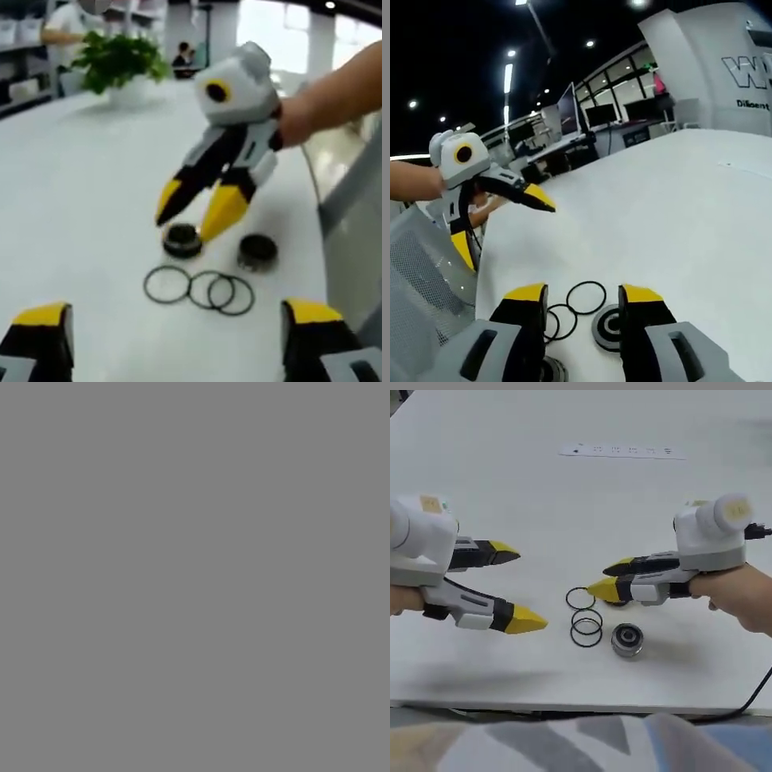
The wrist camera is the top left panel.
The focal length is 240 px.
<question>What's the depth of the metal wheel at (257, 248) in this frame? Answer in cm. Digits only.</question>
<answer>22.8</answer>
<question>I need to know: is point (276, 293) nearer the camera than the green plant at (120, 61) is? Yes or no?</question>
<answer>Yes.</answer>
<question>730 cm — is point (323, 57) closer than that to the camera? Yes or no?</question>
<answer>Yes.</answer>
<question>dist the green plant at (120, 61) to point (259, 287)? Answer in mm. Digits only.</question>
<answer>757</answer>
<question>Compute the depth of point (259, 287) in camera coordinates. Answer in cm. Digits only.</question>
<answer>21.0</answer>
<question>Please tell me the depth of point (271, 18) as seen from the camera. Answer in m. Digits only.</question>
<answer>3.882</answer>
